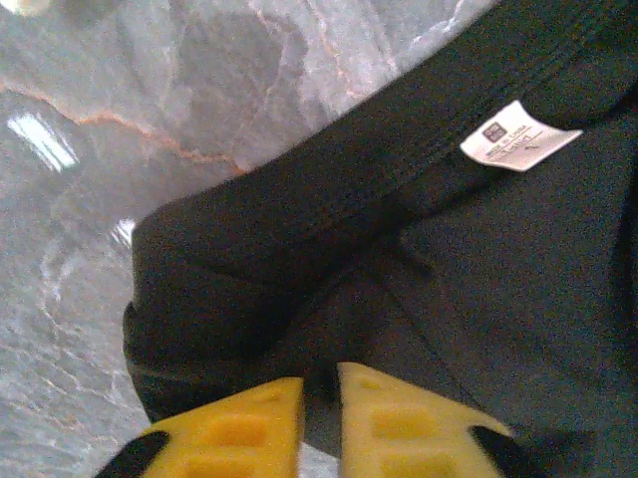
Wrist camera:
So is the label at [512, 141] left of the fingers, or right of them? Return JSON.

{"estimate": "right"}

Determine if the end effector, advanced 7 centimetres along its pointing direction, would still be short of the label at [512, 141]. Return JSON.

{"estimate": false}

